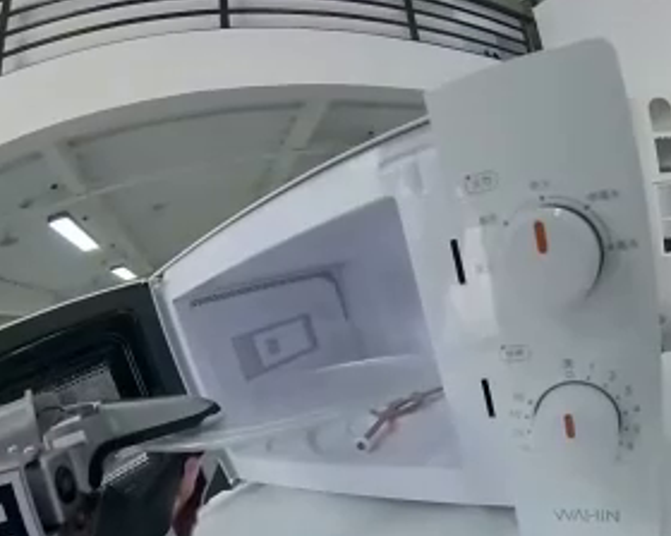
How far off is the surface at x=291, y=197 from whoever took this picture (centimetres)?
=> 24.8
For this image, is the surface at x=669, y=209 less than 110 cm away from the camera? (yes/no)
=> no
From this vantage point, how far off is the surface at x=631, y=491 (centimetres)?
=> 10.2
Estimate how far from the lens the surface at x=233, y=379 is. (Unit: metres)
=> 0.413
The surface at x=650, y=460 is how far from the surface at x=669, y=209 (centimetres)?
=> 283.4
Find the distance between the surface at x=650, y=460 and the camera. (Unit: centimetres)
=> 9.7
